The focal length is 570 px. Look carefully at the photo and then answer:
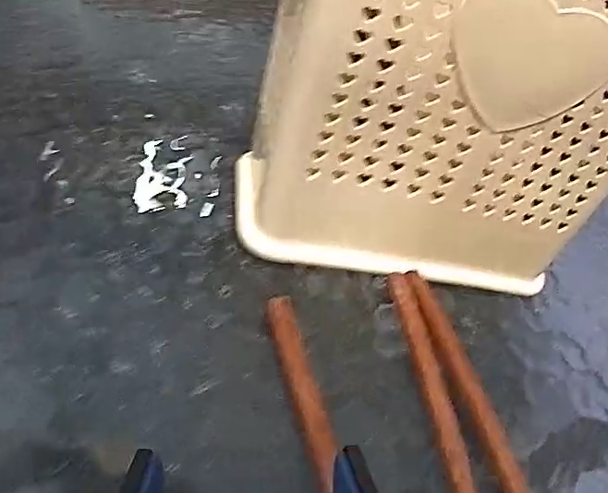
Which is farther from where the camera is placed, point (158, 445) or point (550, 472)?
point (550, 472)

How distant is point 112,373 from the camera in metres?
0.154

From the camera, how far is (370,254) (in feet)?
0.687

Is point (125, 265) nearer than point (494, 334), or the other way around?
point (125, 265)

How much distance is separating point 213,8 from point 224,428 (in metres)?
0.311

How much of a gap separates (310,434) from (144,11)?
302 millimetres

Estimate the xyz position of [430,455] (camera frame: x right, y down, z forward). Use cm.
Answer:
(4.0, 6.3, 16.4)

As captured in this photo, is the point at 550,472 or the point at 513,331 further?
the point at 513,331

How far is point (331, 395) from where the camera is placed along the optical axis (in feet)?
0.557

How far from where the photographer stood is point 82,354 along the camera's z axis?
0.156 metres

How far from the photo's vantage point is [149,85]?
10.74 inches

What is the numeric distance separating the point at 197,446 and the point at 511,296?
14.9cm

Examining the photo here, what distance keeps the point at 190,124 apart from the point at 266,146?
7.8cm

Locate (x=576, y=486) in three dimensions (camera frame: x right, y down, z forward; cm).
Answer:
(9.7, 8.0, 16.9)

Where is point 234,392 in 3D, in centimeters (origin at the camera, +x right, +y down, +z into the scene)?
(-2.0, 4.3, 16.1)

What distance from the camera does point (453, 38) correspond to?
146mm

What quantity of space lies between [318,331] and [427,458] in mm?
55

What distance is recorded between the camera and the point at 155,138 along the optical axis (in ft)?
0.789

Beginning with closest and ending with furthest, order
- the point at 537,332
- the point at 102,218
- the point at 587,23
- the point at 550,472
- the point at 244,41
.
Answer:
the point at 587,23, the point at 550,472, the point at 102,218, the point at 537,332, the point at 244,41

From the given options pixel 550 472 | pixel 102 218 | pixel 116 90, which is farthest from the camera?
pixel 116 90

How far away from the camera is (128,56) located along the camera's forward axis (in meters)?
0.291

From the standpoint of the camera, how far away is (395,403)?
17.4cm

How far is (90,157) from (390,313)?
0.443ft
